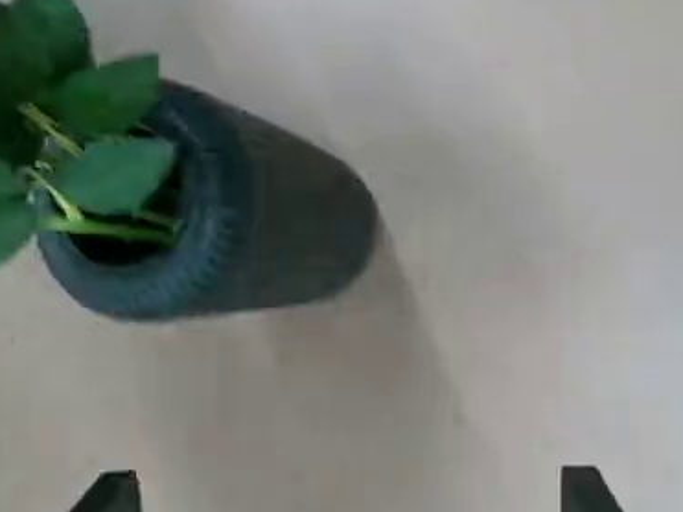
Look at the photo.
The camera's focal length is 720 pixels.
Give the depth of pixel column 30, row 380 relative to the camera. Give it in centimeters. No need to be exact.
52

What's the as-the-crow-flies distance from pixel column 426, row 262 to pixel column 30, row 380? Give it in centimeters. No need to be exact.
29

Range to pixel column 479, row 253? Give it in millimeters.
425

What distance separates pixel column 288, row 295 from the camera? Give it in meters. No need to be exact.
0.38

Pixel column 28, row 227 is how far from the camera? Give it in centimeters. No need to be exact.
27

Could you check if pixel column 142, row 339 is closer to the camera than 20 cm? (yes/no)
no

